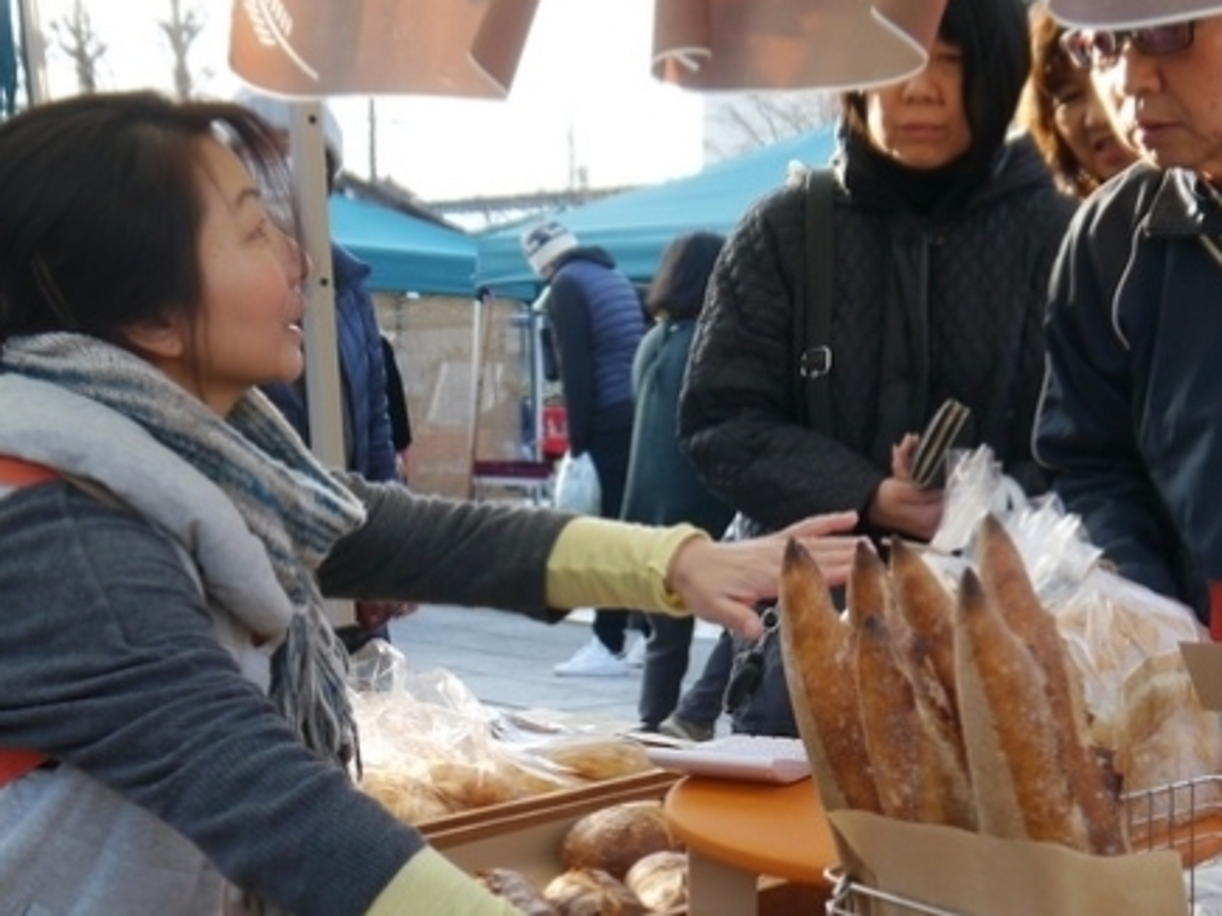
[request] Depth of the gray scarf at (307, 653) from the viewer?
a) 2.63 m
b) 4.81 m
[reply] a)
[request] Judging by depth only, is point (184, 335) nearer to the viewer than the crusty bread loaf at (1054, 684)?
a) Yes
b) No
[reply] b)
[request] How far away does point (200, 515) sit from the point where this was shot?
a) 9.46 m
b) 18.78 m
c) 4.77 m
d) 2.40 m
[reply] d)
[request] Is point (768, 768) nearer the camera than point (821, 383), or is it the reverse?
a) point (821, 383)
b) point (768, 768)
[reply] b)
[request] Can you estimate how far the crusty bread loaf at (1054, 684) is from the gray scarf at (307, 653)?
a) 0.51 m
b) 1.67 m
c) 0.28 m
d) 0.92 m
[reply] d)
